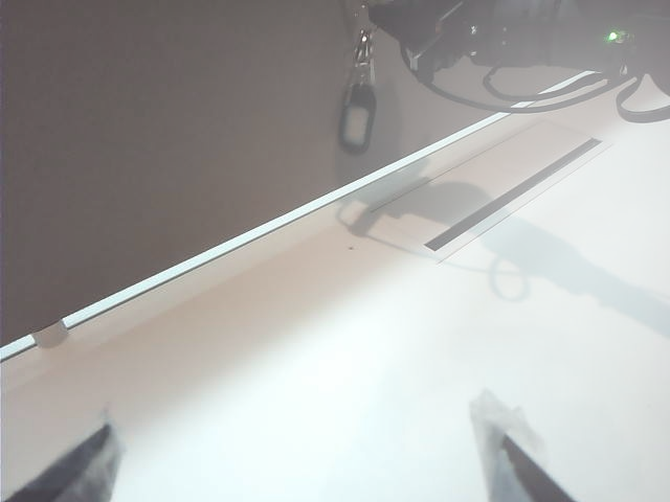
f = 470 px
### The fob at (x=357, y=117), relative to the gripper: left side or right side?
Right.

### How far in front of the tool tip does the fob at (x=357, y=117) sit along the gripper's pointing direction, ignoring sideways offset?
~42.9 cm.

